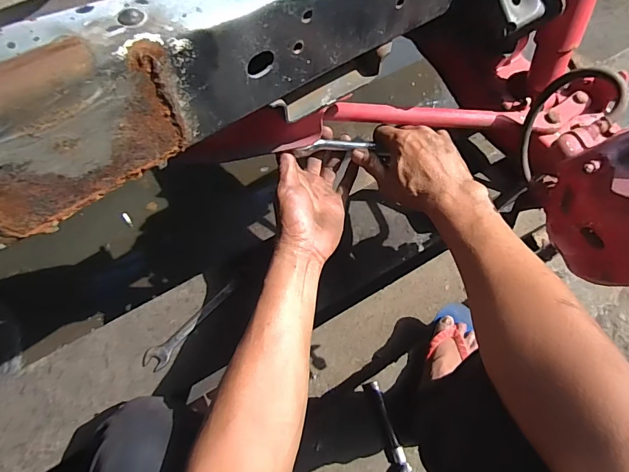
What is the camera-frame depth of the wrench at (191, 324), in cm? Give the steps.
Edge pixels: (146, 366), (233, 280)
Real size across the view ~ 16.4 cm
Size in the image = sqrt((233 - 146)**2 + (366 - 280)**2) = 122 px
Focal length ~ 400 px
Depth = focal length * real size / size in the image = 400 * 16.4 / 122 = 53.8 cm
